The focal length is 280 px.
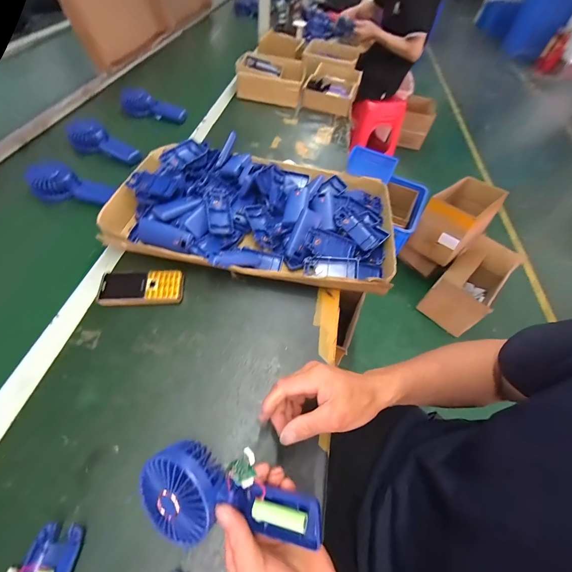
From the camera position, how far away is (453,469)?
0.993ft

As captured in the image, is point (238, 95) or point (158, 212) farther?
point (238, 95)

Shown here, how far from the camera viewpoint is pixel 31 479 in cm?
32.0

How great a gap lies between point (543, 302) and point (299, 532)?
1834 mm

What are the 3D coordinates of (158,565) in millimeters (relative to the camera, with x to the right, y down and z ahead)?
(-132, 288, 285)

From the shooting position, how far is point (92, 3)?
105.8 cm

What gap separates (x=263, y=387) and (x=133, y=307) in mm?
247

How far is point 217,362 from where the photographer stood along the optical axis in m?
0.42

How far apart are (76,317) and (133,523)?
29.2cm

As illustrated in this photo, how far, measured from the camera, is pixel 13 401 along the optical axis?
1.193 ft

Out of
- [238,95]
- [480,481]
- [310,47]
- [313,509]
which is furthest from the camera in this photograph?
[310,47]

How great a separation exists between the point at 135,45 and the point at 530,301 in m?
2.25

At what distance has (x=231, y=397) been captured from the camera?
1.280ft

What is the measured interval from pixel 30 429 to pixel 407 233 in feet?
4.44

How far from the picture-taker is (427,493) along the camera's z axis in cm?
32.2

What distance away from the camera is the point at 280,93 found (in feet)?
3.01

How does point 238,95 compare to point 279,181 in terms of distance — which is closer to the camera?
point 279,181

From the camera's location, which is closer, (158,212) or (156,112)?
(158,212)

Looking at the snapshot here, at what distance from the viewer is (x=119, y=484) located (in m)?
0.32

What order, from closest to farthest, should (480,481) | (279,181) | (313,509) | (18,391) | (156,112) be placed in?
(313,509), (480,481), (18,391), (279,181), (156,112)

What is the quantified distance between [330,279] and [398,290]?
1.06m

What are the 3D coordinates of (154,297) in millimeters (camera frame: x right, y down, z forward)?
(-211, 20, 450)

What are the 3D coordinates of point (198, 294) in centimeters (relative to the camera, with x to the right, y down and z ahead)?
(-14.7, 1.6, 47.4)
